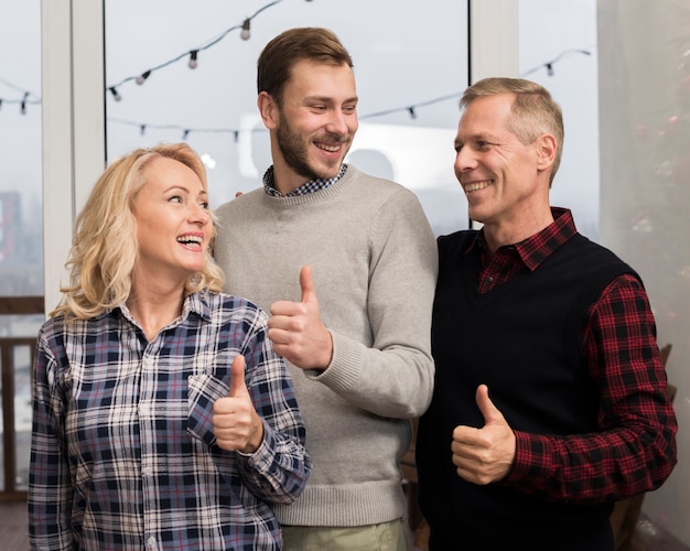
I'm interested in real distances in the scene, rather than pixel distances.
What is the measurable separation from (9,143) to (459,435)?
178 centimetres

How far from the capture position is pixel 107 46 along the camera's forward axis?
8.00 ft

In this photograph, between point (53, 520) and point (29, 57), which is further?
point (29, 57)

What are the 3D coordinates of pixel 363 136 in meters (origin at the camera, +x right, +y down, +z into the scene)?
(0.06, -0.44, 2.47)

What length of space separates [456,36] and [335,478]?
1.47m

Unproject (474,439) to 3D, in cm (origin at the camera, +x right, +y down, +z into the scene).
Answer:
(24, 30, 145)

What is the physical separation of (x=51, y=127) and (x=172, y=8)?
0.52m

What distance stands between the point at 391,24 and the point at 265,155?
22.4 inches

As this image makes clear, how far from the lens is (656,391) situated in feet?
5.01

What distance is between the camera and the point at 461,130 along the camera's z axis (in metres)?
1.79

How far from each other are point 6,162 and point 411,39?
4.38ft

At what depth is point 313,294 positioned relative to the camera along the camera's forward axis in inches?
58.2

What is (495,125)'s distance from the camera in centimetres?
172

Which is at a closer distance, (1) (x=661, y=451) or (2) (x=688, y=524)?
(1) (x=661, y=451)

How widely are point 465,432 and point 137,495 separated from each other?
640 millimetres

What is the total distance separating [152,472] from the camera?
1.51 metres

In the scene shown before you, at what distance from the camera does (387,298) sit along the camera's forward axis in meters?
1.66

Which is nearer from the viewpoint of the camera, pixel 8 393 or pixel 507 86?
pixel 507 86

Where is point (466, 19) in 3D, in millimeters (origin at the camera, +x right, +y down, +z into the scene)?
(381, -802, 2475)

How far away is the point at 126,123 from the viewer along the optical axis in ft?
8.07

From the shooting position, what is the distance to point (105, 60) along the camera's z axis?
2436mm
